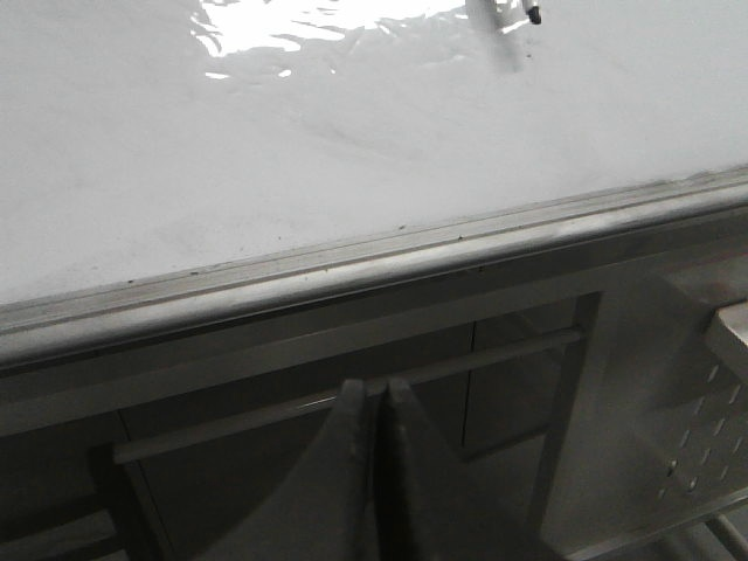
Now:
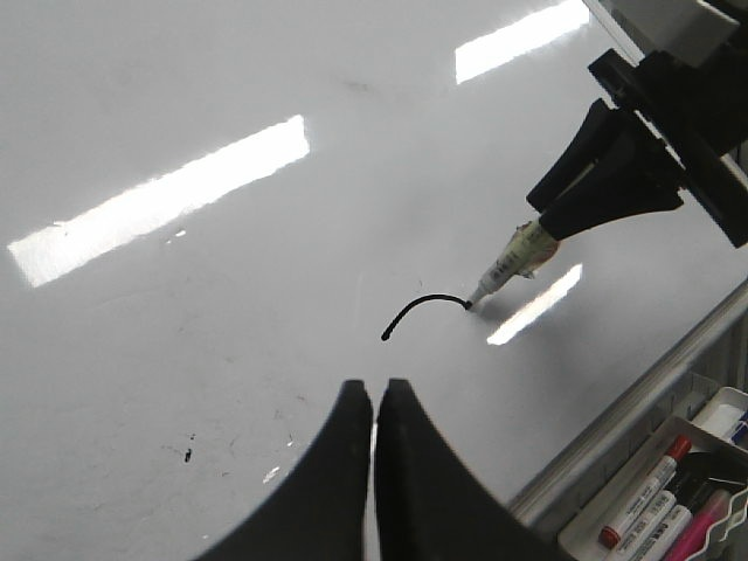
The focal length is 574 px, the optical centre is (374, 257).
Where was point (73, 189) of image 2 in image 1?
out of view
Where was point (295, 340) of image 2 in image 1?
out of view
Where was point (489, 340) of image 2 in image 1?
out of view
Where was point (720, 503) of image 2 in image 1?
out of view
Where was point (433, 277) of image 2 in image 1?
out of view
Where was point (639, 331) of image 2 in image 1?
out of view
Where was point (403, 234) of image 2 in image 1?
out of view
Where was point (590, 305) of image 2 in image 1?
out of view
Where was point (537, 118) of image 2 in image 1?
out of view
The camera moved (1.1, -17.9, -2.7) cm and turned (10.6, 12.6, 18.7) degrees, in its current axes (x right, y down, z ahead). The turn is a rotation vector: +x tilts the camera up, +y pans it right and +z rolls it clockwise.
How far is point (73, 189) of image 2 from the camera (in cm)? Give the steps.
In image 1: out of view, so can't triangulate
Depth ≈ 33.6 cm
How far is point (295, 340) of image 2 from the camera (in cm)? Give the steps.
In image 1: out of view, so can't triangulate
Depth ≈ 34.3 cm
